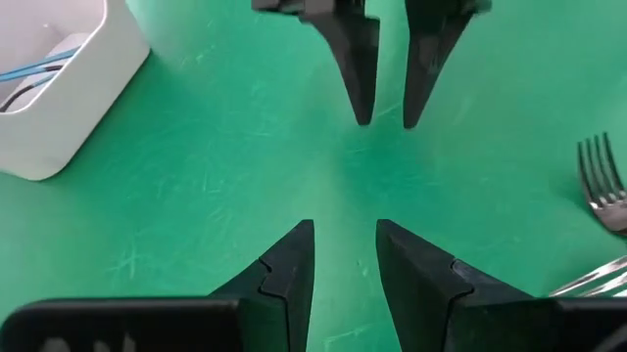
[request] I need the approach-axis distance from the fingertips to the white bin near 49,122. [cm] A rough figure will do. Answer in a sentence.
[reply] Counting only the direction the gripper points, the white bin near 49,122 is ahead of the jaw tips by 15 centimeters.
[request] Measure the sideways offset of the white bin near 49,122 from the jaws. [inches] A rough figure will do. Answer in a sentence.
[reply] The left/right displacement of the white bin near 49,122 relative to the tool tip is 9 inches to the left.
